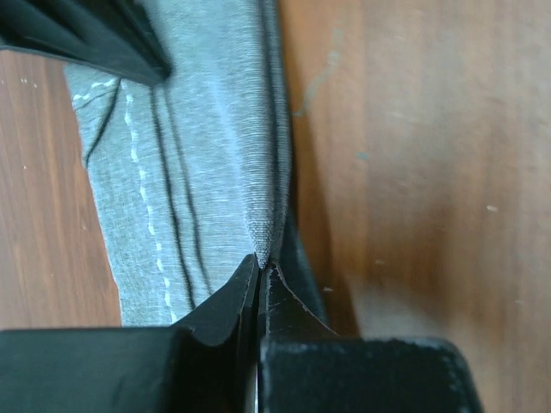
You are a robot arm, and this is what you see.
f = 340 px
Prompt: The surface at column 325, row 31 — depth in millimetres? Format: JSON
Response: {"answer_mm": 145}

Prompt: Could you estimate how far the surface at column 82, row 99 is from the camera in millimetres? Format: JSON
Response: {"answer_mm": 221}

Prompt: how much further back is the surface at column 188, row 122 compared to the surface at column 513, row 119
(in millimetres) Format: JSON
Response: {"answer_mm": 75}

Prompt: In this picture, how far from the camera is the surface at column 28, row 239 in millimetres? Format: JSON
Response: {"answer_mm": 351}

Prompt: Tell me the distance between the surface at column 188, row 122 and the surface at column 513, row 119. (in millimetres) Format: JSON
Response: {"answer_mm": 152}

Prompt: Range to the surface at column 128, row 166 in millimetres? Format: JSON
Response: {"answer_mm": 212}

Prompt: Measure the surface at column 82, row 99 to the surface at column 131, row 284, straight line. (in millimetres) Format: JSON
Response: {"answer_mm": 128}

